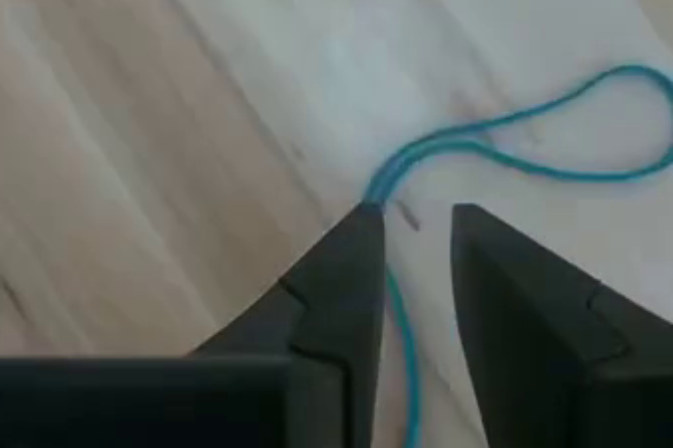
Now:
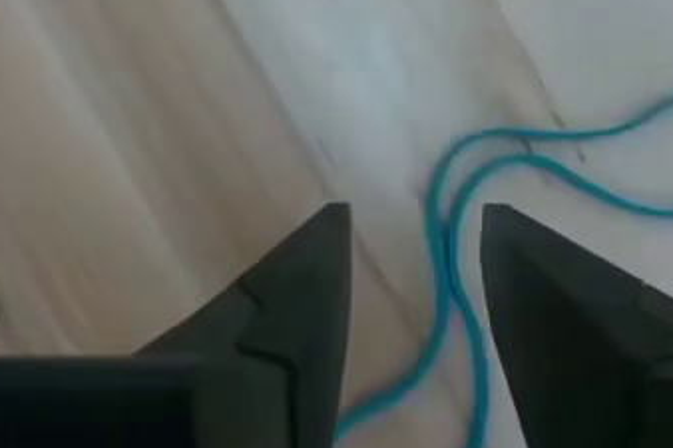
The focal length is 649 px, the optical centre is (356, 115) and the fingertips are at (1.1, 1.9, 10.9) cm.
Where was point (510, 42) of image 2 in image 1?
[462, 42]
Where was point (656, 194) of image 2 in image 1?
[600, 159]
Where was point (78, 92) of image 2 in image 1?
[77, 114]
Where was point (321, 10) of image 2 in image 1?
[286, 27]
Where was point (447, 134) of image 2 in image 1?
[408, 129]
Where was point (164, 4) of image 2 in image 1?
[146, 30]
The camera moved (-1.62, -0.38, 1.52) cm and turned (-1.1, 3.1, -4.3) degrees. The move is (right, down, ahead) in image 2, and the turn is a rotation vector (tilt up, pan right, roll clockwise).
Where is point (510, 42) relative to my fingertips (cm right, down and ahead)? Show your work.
Match in image 1: (462, 42)
Lens distortion: small
Corrected for the turn = (462, 42) rotated by (1.1, -3.1, 4.3) degrees = (432, 37)
Disparity in x = 432 - 510 = -78 px
Pixels from centre = 432 - 356 = 76 px
Depth = (focal length * move right - pixels from centre * move ahead) / disparity = (649 * (-1.62) - 76 * 1.52) / (-78) = (-1051.38 - 115.52) / (-78) = -1166.9 / (-78) = 15.0 cm
Right of the camera = (x - centre x) * depth / focal length = (510 - 356) * 15.0 / 649 = 3.6 cm
Down from the camera = (y - centre y) * depth / focal length = (42 - 115) * 15.0 / 649 = -1.7 cm
From the fingertips = (right, down, depth) - fingertips = (3.6, -1.7, 15.0) - (1.1, 1.9, 10.9) = (2.5, -3.6, 4.1) cm
Between the fingers? no
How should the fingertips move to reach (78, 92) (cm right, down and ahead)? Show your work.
Match in image 1: (77, 114)
Lens distortion: small
Corrected for the turn = (77, 114) rotated by (1.1, -3.1, 4.3) degrees = (36, 79)
Disparity in x = 36 - 78 = -42 px
Pixels from centre = 36 - 356 = -320 px
Depth = (focal length * move right - pixels from centre * move ahead) / disparity = (649 * (-1.62) - (-320) * 1.52) / (-42) = (-1051.38 - (-486.4)) / (-42) = -564.98 / (-42) = 13.5 cm
Right of the camera = (x - centre x) * depth / focal length = (78 - 356) * 13.5 / 649 = -5.8 cm
Down from the camera = (y - centre y) * depth / focal length = (92 - 115) * 13.5 / 649 = -0.5 cm
From the fingertips = (right, down, depth) - fingertips = (-5.8, -0.5, 13.5) - (1.1, 1.9, 10.9) = (-6.9, -2.4, 2.6) cm
Between the fingers? no
